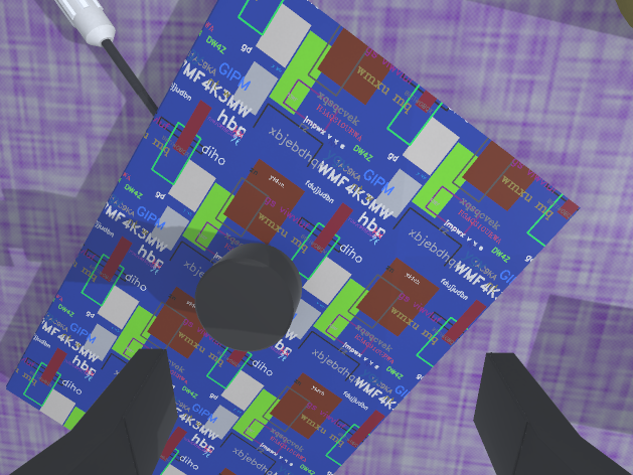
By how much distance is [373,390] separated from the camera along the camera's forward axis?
0.527ft

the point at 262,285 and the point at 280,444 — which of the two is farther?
the point at 280,444

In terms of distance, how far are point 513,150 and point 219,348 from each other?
5.56 inches

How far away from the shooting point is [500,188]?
5.29 inches

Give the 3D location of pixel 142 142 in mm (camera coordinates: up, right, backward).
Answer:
(36, -65, -145)

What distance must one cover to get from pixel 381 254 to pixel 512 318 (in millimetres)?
65

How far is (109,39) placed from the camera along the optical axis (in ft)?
0.471

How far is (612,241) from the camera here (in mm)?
147

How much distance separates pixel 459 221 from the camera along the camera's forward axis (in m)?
0.139

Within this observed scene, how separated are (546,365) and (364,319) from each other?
0.272 ft

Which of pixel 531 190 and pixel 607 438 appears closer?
pixel 531 190

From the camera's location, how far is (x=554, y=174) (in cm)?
14.3

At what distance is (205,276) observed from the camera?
13.3 cm

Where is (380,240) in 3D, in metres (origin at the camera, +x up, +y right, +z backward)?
(-0.001, 0.024, -0.144)

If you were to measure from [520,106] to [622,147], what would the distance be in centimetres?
4.0

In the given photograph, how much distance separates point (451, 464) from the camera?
180mm
